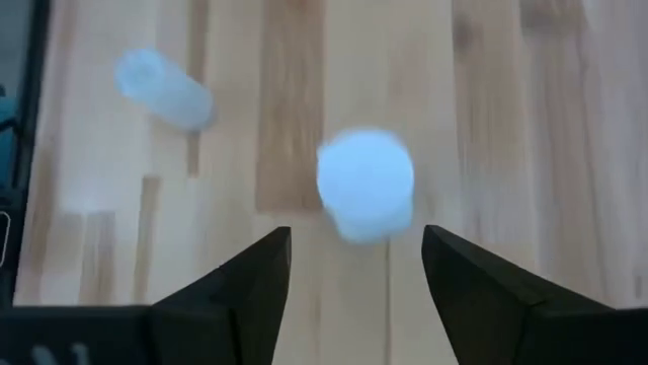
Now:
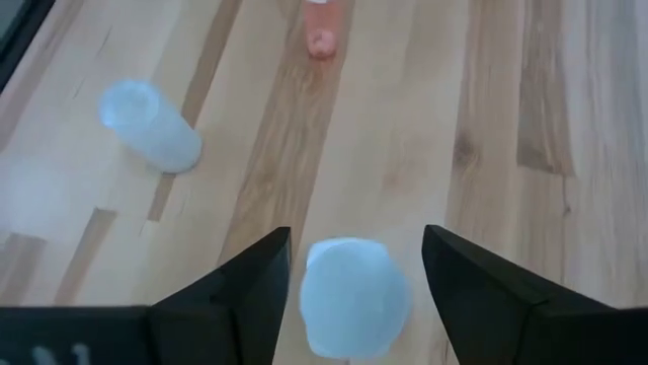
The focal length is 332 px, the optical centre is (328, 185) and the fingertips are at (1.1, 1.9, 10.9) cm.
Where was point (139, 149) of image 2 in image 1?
[159, 114]
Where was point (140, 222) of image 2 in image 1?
[182, 184]
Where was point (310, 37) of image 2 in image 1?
out of view
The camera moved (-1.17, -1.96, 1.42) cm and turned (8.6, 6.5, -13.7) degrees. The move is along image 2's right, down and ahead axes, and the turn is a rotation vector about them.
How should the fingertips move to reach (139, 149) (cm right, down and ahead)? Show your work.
Same point in image 1: (159, 114)
Lens distortion: small
With the camera's turn undone = (159, 114) rotated by (-8.6, -6.5, 13.7) degrees = (132, 118)
Disparity in y = 118 - 149 = -31 px
Pixels from centre = 118 - 185 = -67 px
Depth = (focal length · move down - pixels from centre · move ahead) / disparity = (332 · (-1.96) - (-67) · 1.42) / (-31) = (-650.72 - (-95.14)) / (-31) = -555.58 / (-31) = 17.9 cm
Right of the camera = (x - centre x) · depth / focal length = (139 - 328) · 17.9 / 332 = -10.2 cm
Down from the camera = (y - centre y) · depth / focal length = (149 - 185) · 17.9 / 332 = -1.9 cm
Offset = (right, down, depth) - fingertips = (-10.2, -1.9, 17.9) - (1.1, 1.9, 10.9) = (-11.3, -3.8, 7.0) cm
Between the fingers? no
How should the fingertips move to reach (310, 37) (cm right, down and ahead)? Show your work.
Same point in image 1: out of view, so can't triangulate
Depth by eye ≈ 23.9 cm
Right of the camera = (x - centre x) · depth / focal length = (310 - 328) · 23.9 / 332 = -1.3 cm
Down from the camera = (y - centre y) · depth / focal length = (37 - 185) · 23.9 / 332 = -10.7 cm
Offset = (right, down, depth) - fingertips = (-1.3, -10.7, 23.9) - (1.1, 1.9, 10.9) = (-2.4, -12.6, 13.0) cm
Between the fingers? no
